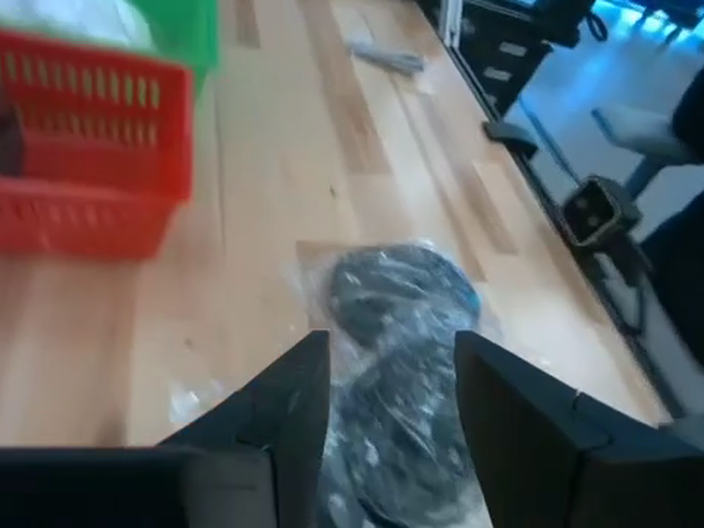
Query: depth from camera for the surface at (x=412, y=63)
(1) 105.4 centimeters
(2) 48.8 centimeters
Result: (2)
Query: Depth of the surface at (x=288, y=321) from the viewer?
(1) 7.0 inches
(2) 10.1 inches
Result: (2)
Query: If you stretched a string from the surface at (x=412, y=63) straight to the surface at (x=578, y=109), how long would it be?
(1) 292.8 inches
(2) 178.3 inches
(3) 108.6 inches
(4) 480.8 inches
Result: (3)
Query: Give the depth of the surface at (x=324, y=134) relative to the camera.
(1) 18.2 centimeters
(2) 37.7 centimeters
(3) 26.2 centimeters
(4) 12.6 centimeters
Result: (2)
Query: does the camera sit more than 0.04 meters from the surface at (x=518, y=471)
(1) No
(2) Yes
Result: (2)
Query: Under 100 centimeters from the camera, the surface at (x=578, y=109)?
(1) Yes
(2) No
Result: (2)
